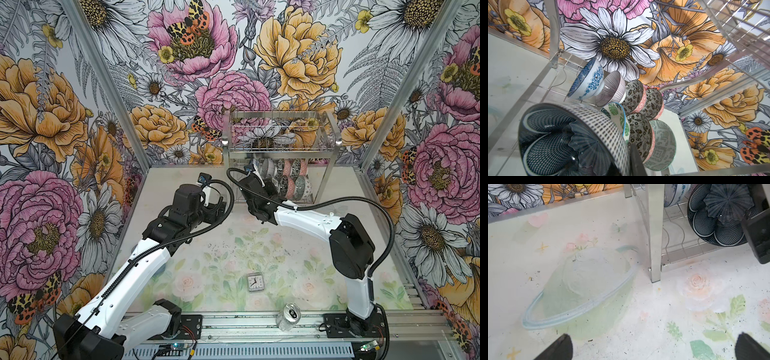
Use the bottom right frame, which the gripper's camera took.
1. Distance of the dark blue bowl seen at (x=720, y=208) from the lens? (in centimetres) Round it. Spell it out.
twenty-five centimetres
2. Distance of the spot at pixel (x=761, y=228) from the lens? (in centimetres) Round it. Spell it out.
fifteen centimetres
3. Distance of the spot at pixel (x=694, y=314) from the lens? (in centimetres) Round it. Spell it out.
thirty-four centimetres
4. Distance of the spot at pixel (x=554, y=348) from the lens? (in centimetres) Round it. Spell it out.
nine centimetres
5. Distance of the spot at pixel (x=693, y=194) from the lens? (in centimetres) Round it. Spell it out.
twenty-three centimetres
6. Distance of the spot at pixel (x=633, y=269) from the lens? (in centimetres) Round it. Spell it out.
forty centimetres
